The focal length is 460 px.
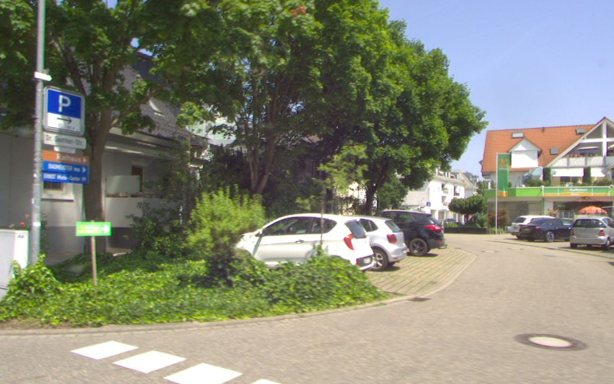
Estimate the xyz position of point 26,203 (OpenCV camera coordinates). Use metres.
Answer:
(-8.36, 0.32, 13.76)

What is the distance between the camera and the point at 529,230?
29883 millimetres

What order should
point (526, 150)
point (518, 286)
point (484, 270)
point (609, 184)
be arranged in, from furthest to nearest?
point (526, 150) → point (609, 184) → point (484, 270) → point (518, 286)

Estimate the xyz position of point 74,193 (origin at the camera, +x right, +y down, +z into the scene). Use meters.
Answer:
(-7.71, 0.05, 15.37)

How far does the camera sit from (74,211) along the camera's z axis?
15.4 meters

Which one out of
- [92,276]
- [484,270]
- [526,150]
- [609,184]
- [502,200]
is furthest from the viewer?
[526,150]

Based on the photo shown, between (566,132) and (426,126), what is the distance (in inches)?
1699

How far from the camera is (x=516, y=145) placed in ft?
165

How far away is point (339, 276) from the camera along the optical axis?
7.92 m

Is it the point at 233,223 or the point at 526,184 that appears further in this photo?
the point at 526,184

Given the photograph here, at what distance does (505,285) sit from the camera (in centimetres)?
1032

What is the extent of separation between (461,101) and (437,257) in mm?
10753

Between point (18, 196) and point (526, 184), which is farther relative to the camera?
point (526, 184)

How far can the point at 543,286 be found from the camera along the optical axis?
33.0ft

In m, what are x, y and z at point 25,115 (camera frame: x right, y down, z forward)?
(-5.73, -1.50, 9.45)

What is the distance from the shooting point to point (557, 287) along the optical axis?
9877 mm

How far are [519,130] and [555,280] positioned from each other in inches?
2009

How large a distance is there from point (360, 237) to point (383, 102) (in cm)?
656

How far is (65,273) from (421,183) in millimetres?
14934

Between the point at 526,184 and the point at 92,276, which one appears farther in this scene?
the point at 526,184

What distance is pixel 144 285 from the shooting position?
25.4 feet

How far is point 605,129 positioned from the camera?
46873 mm

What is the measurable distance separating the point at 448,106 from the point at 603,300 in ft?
43.4
